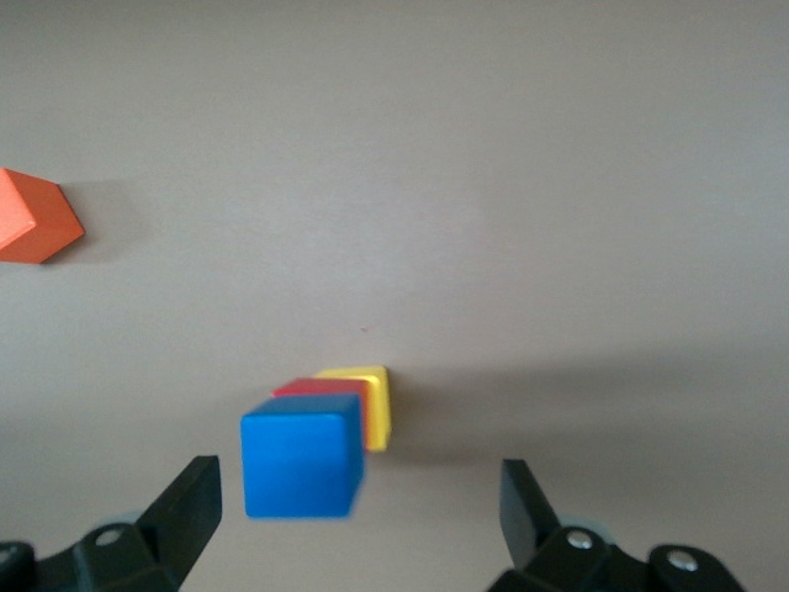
Operator: Does the direction the gripper faces take it within 15 millimeters of the blue block seen at (302, 463)? (Y/N)
If it isn't there, say None.
Robot: N.
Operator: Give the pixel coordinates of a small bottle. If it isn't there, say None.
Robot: None
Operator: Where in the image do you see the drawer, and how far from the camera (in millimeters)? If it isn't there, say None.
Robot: None
